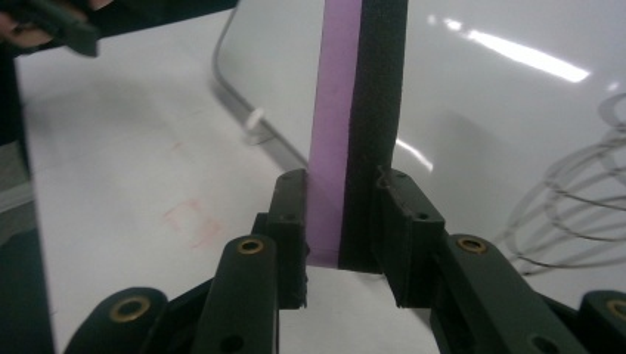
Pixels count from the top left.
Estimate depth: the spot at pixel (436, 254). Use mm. It's roughly 72 millimetres from the lens.
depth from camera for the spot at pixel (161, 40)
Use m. Roughly 0.46 metres.
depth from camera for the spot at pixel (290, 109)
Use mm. 273 millimetres or so.
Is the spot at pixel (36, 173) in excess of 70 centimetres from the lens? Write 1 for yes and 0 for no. 0
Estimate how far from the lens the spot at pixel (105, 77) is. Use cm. Roughly 39 centimetres from the viewpoint.
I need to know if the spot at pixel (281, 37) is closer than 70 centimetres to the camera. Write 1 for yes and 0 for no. 1
